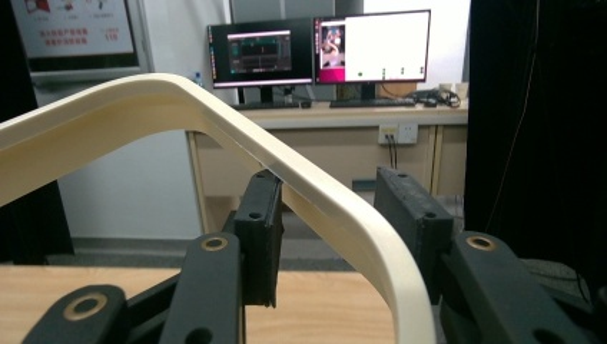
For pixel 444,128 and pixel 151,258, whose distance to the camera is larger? pixel 151,258
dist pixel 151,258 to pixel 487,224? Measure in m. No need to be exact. 1.6
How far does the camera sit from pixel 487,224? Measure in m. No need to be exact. 1.2
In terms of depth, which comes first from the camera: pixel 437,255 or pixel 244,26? pixel 437,255
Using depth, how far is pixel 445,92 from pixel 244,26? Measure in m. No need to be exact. 1.1
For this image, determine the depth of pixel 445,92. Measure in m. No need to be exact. 1.6
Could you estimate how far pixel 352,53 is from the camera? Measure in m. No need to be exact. 1.7
